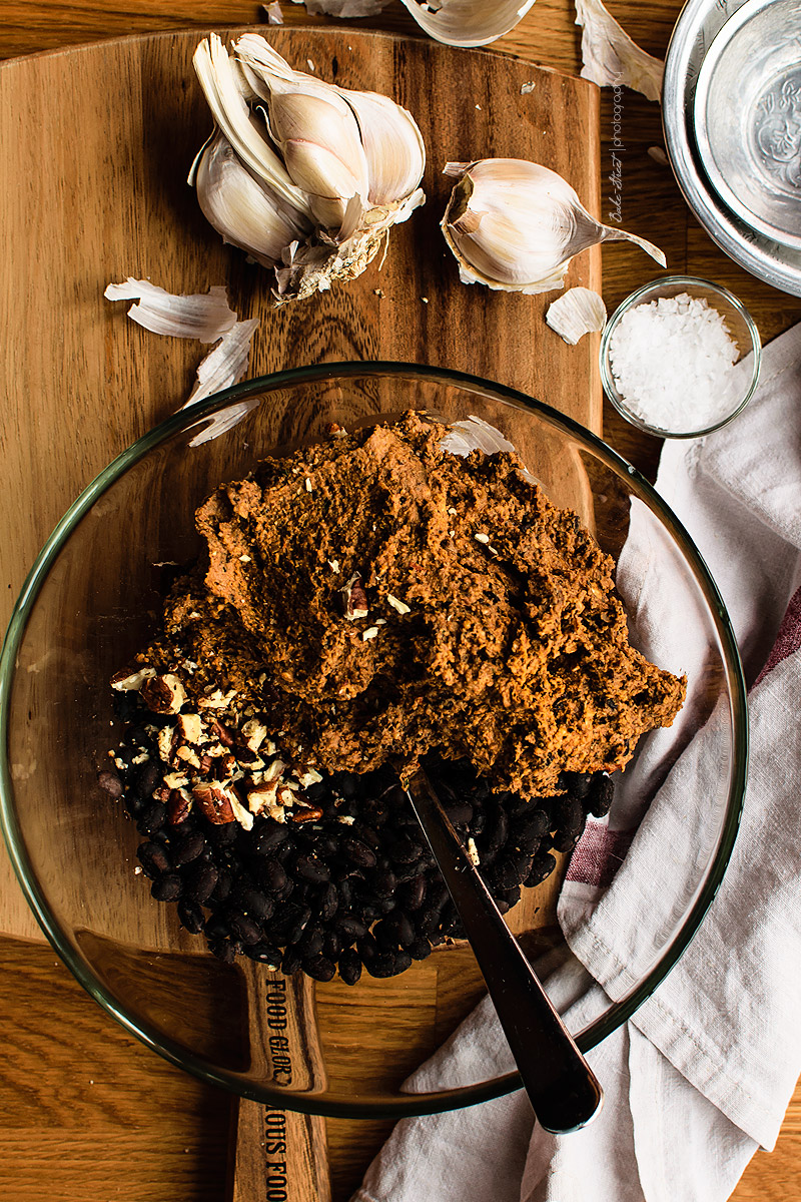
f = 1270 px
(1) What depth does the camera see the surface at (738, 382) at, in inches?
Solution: Approximately 17.9 inches.
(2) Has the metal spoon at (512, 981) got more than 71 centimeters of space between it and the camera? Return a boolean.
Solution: False
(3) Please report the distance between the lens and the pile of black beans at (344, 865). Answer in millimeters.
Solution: Approximately 370 millimeters.
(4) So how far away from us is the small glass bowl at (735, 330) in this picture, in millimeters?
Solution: Approximately 456 millimeters.
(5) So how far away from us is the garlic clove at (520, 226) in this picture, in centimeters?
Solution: Approximately 41.1 centimeters.
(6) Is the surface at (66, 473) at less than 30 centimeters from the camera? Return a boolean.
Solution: False
